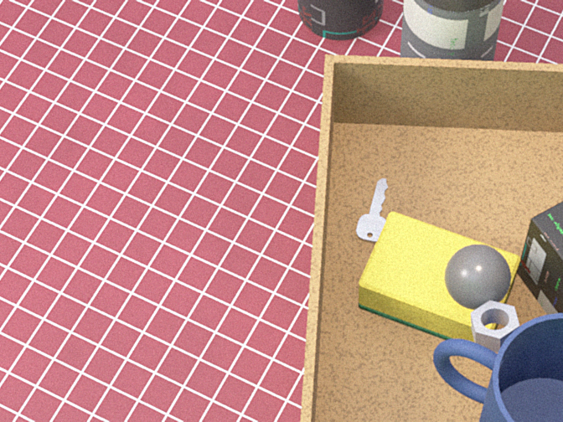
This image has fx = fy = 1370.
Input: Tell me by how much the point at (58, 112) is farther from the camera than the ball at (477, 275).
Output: Roughly 15.7 centimeters
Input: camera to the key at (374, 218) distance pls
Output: Roughly 90.1 centimeters
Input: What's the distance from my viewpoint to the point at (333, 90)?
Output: Roughly 90.8 centimeters
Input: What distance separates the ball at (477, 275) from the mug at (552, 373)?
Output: Roughly 8.6 centimeters
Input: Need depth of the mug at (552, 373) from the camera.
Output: Roughly 83.4 centimeters
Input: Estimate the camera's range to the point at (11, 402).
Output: Roughly 85.4 centimeters
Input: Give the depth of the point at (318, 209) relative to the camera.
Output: Roughly 82.7 centimeters
